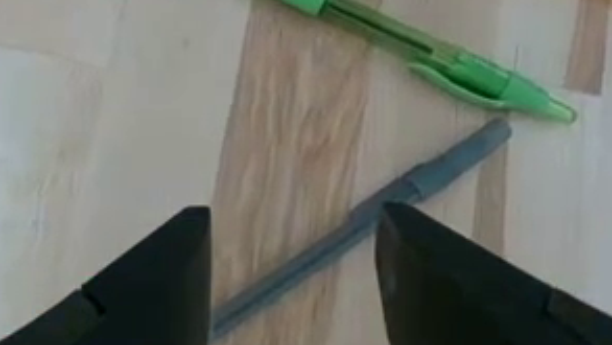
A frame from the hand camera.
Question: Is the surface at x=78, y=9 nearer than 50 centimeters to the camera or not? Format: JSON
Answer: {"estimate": true}

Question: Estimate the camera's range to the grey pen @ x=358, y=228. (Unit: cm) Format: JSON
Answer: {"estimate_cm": 23.3}

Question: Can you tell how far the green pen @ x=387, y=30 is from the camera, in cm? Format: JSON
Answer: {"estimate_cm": 24.1}

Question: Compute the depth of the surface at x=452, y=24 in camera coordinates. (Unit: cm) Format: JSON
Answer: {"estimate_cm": 25.2}

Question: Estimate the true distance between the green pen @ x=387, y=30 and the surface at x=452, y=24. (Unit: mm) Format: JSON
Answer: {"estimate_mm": 27}

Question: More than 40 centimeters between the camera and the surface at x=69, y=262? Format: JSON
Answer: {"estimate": false}

